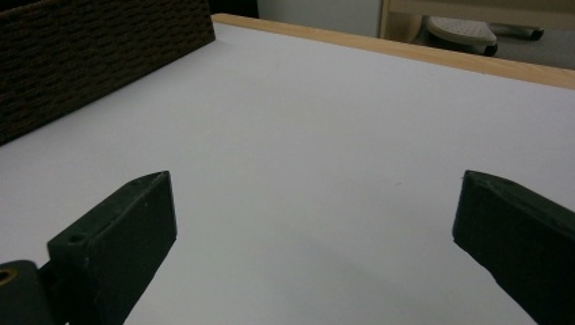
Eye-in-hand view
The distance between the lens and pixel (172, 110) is 36.8 centimetres.
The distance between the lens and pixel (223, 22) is 64.6 centimetres.
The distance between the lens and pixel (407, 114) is 31.2 centimetres.
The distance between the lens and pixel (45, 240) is 24.0 centimetres.
